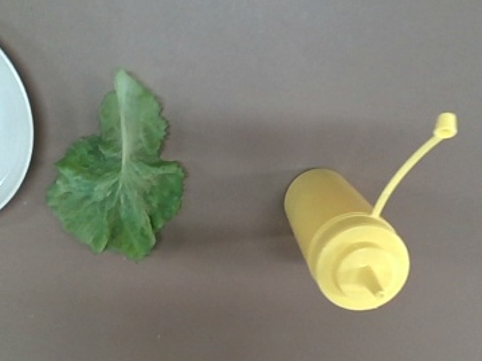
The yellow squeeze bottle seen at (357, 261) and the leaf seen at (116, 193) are 237 millimetres apart.
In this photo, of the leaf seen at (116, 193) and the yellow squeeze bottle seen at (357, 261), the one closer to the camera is the yellow squeeze bottle.
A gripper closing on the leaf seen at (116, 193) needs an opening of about 112 millimetres.
